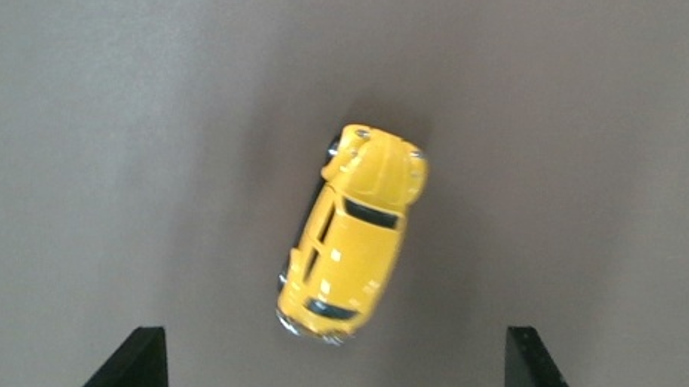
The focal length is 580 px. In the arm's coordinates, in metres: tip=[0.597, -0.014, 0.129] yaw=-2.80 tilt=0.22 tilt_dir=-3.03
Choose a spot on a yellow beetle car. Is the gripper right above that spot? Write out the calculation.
Yellow beetle car: pixel (331, 282)
Going straight down, the gripper lands at: (299, 210)
Offset right in the image ≈ 0.011 m
Offset up in the image ≈ -0.026 m
Image right, in the arm's axes = (cos(yaw), sin(yaw)) = (cos(-2.80), sin(-2.80)) = (-0.942, -0.335)
Image up, in the arm's axes = (-sin(yaw), cos(yaw)) = (0.335, -0.942)
Move = offset right * image right + offset up * image up = 0.011 * (-0.942, -0.335) + (-0.026) * (0.335, -0.942) = (-0.019, 0.021) m
Goal = tip + move = (0.597, -0.014) + (-0.019, 0.021) = (0.578, 0.007) m
Length of the move = sqrt((-0.019)^2 + 0.021^2) = 0.028 m
Lined up (within 0.02 m)? 0.028 >= 0.02, so no
